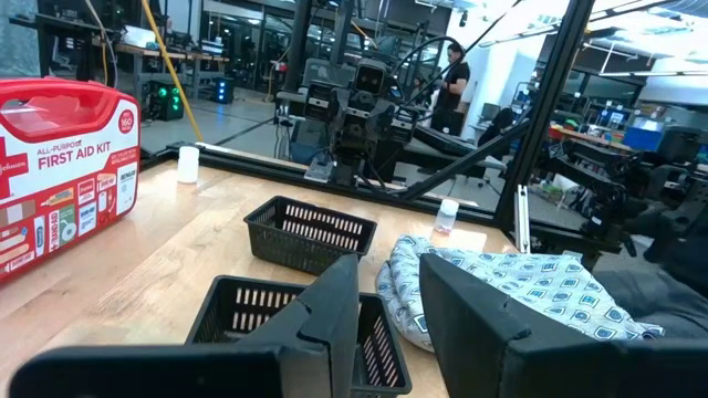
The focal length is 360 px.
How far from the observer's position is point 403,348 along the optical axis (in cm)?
36.3

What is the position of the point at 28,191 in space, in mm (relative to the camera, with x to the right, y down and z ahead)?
(-295, -10, 318)

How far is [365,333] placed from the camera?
0.342 meters

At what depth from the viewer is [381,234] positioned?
625mm

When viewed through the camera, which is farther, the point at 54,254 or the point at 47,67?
the point at 47,67

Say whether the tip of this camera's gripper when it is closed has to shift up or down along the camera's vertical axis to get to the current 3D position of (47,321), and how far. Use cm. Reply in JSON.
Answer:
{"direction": "down", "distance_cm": 8.2}

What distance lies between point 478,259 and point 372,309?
0.812 feet

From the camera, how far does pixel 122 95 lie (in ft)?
1.362

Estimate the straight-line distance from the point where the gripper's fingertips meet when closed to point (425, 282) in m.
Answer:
0.015

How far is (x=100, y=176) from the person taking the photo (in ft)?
1.343

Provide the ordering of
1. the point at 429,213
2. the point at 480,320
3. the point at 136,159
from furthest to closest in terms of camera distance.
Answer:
the point at 429,213 > the point at 136,159 > the point at 480,320

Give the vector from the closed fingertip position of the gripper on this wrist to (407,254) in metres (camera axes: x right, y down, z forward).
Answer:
(0.056, 0.049, 0.360)

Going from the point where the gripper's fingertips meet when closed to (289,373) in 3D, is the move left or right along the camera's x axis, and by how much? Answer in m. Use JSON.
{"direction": "left", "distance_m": 0.017}

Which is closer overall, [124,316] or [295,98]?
[124,316]

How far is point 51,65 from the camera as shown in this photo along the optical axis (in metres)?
3.334

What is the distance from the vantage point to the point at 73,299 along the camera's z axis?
333 millimetres

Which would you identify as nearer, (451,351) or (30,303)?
(451,351)

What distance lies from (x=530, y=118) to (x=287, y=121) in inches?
32.01

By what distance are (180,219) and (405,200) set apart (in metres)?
0.459

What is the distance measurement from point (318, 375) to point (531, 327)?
0.037 metres

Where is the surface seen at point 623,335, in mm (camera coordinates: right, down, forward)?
(290, 145, 386)

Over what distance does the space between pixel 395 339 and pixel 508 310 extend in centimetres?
24.2

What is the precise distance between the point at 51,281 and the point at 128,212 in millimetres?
173

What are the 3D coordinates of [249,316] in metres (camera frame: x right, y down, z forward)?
(-0.098, 0.104, 0.326)

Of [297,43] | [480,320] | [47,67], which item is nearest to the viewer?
[480,320]

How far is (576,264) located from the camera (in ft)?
1.570

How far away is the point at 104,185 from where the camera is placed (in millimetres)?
420
